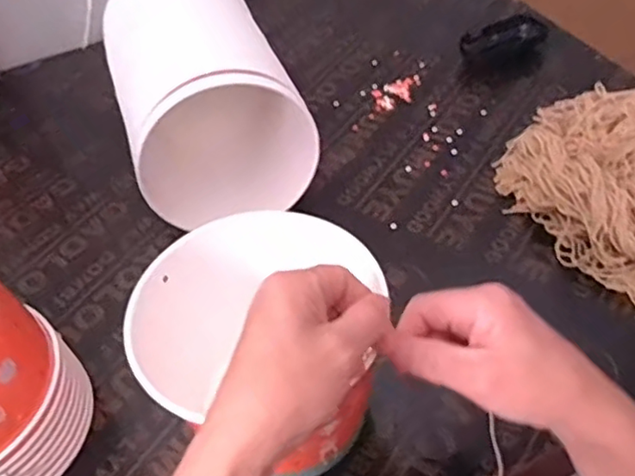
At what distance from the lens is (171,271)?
42.3cm

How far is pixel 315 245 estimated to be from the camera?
0.420 m

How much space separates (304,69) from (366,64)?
0.264ft

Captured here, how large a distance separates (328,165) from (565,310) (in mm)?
290

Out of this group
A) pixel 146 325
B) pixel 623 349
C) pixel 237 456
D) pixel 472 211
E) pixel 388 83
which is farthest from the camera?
pixel 388 83

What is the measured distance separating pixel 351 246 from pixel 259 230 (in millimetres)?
67

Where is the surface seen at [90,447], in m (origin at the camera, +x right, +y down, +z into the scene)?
(-0.181, 0.168, 0.470)

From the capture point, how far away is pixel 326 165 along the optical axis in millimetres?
673

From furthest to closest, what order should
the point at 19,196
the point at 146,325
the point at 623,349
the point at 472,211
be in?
the point at 19,196, the point at 472,211, the point at 623,349, the point at 146,325

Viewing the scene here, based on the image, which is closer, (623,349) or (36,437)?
(36,437)

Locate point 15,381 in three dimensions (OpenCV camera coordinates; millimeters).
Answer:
(-202, 97, 400)

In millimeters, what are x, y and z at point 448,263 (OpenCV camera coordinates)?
(123, 26, 560)

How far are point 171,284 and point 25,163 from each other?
42.1 cm

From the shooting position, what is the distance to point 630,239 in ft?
1.665

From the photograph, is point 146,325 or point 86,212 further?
point 86,212

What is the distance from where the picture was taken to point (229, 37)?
64.1 centimetres

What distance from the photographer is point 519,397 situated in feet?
1.024

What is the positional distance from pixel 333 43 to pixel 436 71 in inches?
5.96

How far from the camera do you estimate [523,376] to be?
0.310 meters

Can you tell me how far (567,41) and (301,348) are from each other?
25.62 inches

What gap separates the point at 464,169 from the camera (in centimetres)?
64.7

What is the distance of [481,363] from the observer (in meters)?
0.317

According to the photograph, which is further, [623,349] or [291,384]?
[623,349]
